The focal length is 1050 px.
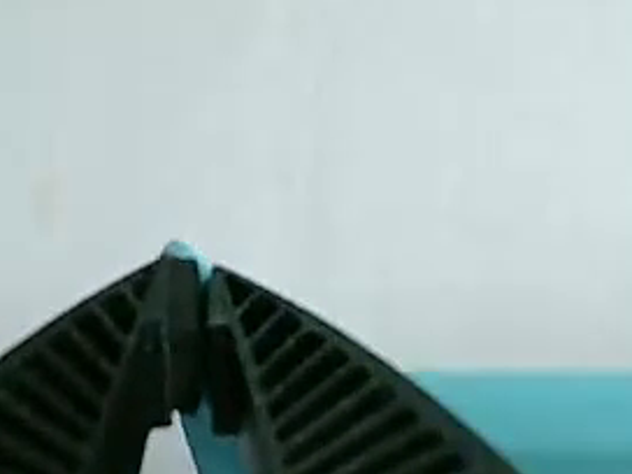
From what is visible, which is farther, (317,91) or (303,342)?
(317,91)

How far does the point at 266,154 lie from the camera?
1.489ft

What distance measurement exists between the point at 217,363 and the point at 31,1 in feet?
1.478

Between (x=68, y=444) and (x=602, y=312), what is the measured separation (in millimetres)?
322

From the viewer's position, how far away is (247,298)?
12.6 centimetres

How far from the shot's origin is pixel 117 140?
1.541 feet

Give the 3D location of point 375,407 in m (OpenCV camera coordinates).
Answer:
(0.006, 0.016, 0.104)

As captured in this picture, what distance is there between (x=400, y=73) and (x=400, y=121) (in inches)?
1.09

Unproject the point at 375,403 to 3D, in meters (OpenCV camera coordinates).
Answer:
(0.006, 0.016, 0.104)

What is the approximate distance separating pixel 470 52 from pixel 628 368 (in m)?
0.159

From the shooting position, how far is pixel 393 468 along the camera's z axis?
96 millimetres

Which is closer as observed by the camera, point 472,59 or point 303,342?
point 303,342

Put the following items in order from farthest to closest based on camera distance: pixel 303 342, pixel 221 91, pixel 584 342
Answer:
pixel 221 91, pixel 584 342, pixel 303 342

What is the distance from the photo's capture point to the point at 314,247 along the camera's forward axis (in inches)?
16.76

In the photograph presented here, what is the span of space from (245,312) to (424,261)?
0.298m

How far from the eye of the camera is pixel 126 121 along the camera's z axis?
0.475 meters

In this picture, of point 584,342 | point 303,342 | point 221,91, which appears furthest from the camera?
point 221,91

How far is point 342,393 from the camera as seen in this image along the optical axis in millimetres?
106

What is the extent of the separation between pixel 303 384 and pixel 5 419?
0.029 metres

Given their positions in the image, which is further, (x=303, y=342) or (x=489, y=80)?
(x=489, y=80)

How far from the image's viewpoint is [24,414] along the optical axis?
10.1 cm

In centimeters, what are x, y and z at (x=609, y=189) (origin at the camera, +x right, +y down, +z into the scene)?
(11.5, -1.9, 42.1)

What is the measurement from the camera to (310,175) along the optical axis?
1.459 feet
